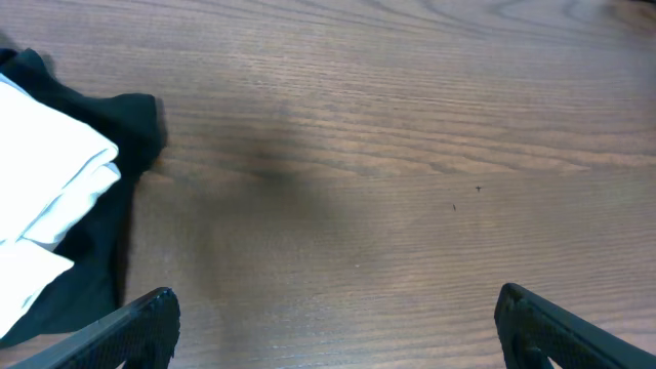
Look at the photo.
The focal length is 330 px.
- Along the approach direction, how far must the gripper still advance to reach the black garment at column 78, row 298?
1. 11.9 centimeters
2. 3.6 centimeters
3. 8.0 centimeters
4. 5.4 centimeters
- 3
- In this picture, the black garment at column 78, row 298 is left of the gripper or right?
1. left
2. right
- 1
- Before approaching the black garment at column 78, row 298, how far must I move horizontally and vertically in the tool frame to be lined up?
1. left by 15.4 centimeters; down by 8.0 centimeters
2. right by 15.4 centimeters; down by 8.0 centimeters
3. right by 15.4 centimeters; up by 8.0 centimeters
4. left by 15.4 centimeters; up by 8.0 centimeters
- 1
